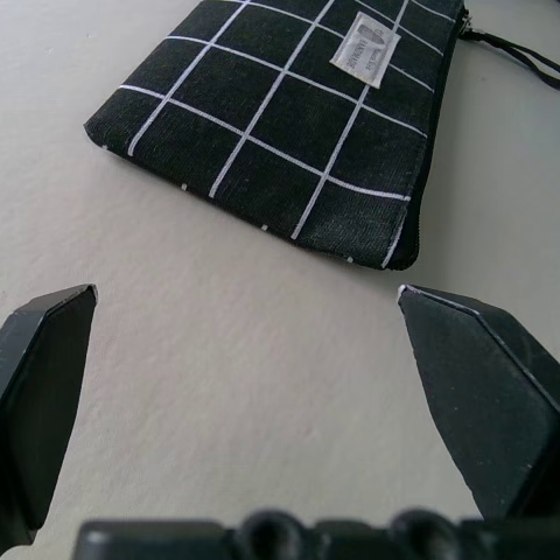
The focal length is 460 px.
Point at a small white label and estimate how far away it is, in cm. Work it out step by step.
Pixel: (366, 50)
Opposite edges: (345, 37), (388, 61)
Apparent size = sqrt((388 - 345)^2 + (61 - 37)^2) = 49 px
Real size ≈ 2.5 cm
Distance = focal length * real size / apparent size = 460 * 2.5 / 49 = 23.5 cm
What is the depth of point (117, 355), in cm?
14.8
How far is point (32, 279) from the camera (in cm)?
15.3
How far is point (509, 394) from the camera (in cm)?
6.8
